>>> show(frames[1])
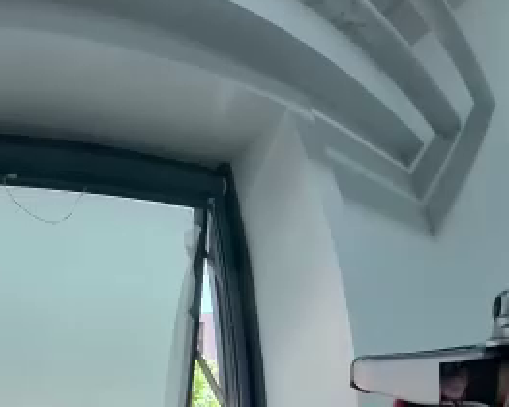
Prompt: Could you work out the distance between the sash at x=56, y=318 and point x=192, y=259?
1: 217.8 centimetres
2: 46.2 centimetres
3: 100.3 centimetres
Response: 2: 46.2 centimetres

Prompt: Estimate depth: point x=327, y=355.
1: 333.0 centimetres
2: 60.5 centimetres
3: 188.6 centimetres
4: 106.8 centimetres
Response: 2: 60.5 centimetres

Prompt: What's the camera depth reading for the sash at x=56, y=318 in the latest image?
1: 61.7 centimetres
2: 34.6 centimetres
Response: 1: 61.7 centimetres

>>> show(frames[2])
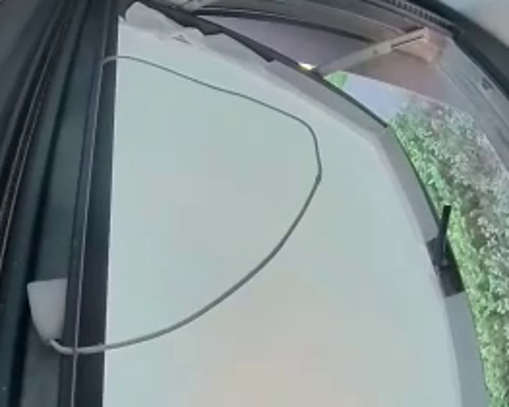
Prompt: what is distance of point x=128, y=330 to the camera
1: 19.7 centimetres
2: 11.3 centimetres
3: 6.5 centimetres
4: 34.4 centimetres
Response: 1: 19.7 centimetres

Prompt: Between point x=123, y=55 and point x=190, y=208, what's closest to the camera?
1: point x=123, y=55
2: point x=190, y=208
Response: 2: point x=190, y=208

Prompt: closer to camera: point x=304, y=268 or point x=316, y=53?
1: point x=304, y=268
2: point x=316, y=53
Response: 1: point x=304, y=268

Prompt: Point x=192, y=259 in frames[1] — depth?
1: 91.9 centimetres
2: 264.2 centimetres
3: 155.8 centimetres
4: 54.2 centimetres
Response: 1: 91.9 centimetres

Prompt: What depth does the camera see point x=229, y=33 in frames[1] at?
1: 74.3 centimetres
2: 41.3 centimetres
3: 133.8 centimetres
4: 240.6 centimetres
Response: 1: 74.3 centimetres

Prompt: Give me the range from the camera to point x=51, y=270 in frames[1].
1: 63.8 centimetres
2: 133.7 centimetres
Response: 1: 63.8 centimetres

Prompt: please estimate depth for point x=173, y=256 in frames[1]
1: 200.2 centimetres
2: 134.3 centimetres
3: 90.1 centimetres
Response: 3: 90.1 centimetres

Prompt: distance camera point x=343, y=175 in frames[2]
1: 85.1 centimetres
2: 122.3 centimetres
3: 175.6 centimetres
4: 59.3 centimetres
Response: 4: 59.3 centimetres

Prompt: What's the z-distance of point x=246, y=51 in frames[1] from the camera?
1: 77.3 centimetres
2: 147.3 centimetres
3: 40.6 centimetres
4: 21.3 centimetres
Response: 1: 77.3 centimetres

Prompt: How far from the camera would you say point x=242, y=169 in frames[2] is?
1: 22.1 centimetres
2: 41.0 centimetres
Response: 2: 41.0 centimetres

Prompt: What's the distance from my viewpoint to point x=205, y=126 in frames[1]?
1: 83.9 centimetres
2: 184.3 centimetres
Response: 1: 83.9 centimetres

